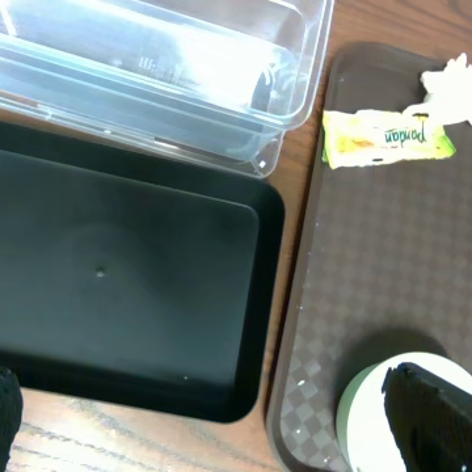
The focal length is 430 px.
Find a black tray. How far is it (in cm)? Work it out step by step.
Pixel: (81, 275)
Edges: (58, 391), (102, 146)
Apparent size = √((102 - 58)² + (391 - 146)²) = 249 px
Physical size ≈ 19.5 cm
Depth = focal length · physical size / apparent size = 430 · 19.5 / 249 = 33.7 cm
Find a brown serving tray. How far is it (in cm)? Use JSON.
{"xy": [454, 249], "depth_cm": 39.5}
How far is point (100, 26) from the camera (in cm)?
39.2
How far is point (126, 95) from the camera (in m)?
0.305
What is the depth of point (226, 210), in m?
0.371
